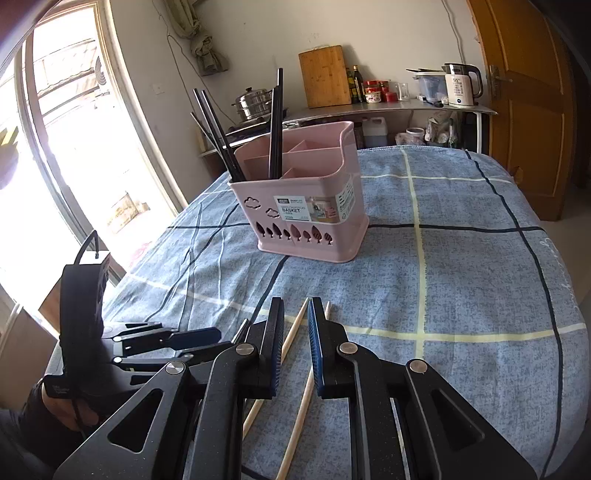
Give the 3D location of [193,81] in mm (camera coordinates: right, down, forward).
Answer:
(-725, -1205, 1201)

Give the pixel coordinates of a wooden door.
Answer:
[524, 110]

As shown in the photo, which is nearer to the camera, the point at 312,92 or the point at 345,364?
the point at 345,364

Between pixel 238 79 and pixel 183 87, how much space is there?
1.469ft

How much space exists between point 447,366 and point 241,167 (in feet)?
1.052

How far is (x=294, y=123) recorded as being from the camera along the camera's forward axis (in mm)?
1116

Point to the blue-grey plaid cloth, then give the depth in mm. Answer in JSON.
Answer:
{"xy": [461, 277], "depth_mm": 187}

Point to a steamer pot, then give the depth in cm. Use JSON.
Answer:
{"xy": [255, 103], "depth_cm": 121.4}

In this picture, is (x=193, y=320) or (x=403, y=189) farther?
(x=403, y=189)

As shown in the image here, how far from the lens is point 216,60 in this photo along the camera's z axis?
4.047 ft

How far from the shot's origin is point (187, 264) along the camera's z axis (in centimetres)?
35.1

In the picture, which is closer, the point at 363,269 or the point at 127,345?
the point at 127,345

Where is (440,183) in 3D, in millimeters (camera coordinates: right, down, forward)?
(257, -113, 327)

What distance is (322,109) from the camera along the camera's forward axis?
124.5cm

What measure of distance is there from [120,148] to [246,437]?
12.251 feet

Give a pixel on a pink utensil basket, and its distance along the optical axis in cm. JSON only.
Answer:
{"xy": [306, 218], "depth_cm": 24.7}

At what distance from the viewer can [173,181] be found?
4.245 ft

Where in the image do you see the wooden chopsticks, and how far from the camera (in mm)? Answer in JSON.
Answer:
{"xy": [293, 328], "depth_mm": 212}

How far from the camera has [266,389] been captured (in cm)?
6.5

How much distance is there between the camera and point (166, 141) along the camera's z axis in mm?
1165

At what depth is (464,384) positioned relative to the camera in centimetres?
11.6

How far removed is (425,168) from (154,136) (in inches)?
56.12
